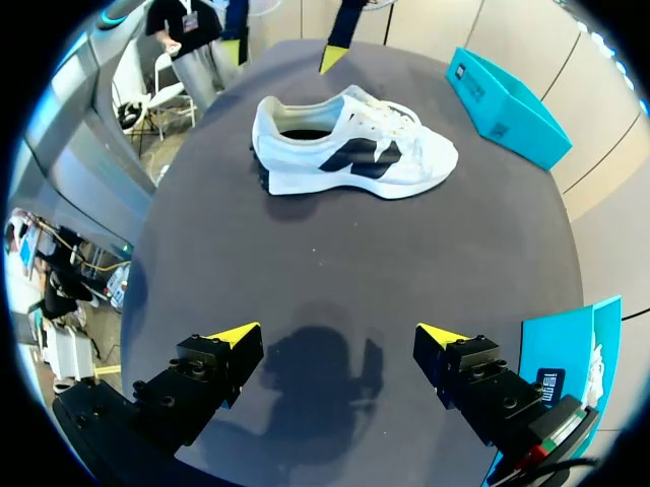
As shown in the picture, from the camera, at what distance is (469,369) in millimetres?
61

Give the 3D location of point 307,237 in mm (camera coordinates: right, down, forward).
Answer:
(-39, -15, 259)

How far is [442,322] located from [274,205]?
0.864 ft

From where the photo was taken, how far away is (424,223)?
0.905 feet

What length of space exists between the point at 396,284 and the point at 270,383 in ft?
0.618

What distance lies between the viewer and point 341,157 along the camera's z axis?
0.219 meters

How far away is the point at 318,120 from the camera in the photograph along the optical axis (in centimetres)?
23.1

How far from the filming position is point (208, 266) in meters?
0.238

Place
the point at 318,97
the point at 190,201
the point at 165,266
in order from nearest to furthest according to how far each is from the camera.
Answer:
the point at 165,266 < the point at 190,201 < the point at 318,97

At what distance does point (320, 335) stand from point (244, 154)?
11.57 inches

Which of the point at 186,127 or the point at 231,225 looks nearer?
the point at 231,225

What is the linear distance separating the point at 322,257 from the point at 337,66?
0.552 m

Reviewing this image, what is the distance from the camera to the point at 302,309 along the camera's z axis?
23.0cm

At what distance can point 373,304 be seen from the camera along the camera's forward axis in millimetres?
237

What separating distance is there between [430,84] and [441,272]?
0.554 metres

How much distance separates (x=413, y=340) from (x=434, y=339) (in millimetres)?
156

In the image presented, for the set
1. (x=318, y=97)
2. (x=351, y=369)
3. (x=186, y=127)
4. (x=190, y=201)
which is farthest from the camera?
(x=186, y=127)

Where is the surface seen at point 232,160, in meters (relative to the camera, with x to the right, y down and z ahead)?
(-0.174, -0.145, 0.295)

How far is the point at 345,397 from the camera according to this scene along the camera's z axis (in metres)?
0.199

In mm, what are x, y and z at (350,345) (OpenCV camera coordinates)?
(13, 106, 220)

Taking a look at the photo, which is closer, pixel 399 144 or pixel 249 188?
pixel 399 144

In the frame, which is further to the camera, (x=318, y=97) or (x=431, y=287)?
(x=318, y=97)

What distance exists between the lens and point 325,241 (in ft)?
0.847
